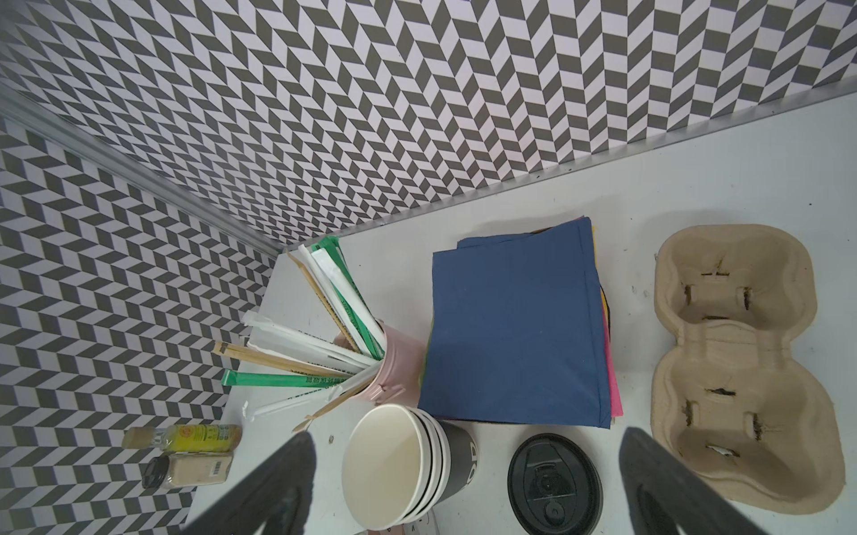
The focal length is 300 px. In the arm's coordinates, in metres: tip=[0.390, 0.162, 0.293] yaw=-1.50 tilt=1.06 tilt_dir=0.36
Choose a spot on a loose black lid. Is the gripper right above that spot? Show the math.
Loose black lid: pixel (555, 482)
Going straight down, the gripper lands at: (560, 457)
Offset right in the picture ≈ -0.007 m
Offset up in the picture ≈ -0.019 m
Picture right, in the arm's axes = (cos(yaw), sin(yaw)) = (cos(-1.50), sin(-1.50)) = (0.071, -0.997)
Picture up, in the arm's axes = (-sin(yaw), cos(yaw)) = (0.997, 0.071)
Move = offset right × picture right + offset up × picture up = -0.007 × (0.071, -0.997) + (-0.019) × (0.997, 0.071) = (-0.019, 0.006) m
New position = tip + move = (0.390, 0.162) + (-0.019, 0.006) = (0.371, 0.168) m
Length of the move = √((-0.019)² + 0.006²) = 0.01992 m
Lined up (within 0.02 m)? 0.01992 < 0.02, so yes
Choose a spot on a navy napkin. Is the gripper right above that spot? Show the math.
Navy napkin: pixel (515, 333)
Going straight down, the gripper lands at: (560, 457)
Offset right in the picture ≈ -0.023 m
Offset up in the picture ≈ 0.111 m
Picture right, in the arm's axes = (cos(yaw), sin(yaw)) = (cos(-1.50), sin(-1.50)) = (0.071, -0.997)
Picture up, in the arm's axes = (-sin(yaw), cos(yaw)) = (0.997, 0.071)
Move = offset right × picture right + offset up × picture up = -0.023 × (0.071, -0.997) + 0.111 × (0.997, 0.071) = (0.109, 0.031) m
New position = tip + move = (0.390, 0.162) + (0.109, 0.031) = (0.499, 0.193) m
Length of the move = √(0.109² + 0.031²) = 0.113 m
Lined up (within 0.02 m)? 0.113 ≥ 0.02, so no
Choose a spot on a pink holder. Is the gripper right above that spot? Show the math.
Pink holder: pixel (401, 367)
Going straight down, the gripper lands at: (560, 457)
Offset right in the picture ≈ -0.160 m
Offset up in the picture ≈ 0.087 m
Picture right, in the arm's axes = (cos(yaw), sin(yaw)) = (cos(-1.50), sin(-1.50)) = (0.071, -0.997)
Picture up, in the arm's axes = (-sin(yaw), cos(yaw)) = (0.997, 0.071)
Move = offset right × picture right + offset up × picture up = -0.160 × (0.071, -0.997) + 0.087 × (0.997, 0.071) = (0.075, 0.166) m
New position = tip + move = (0.390, 0.162) + (0.075, 0.166) = (0.465, 0.328) m
Length of the move = √(0.075² + 0.166²) = 0.182 m
Lined up (within 0.02 m)? 0.182 ≥ 0.02, so no
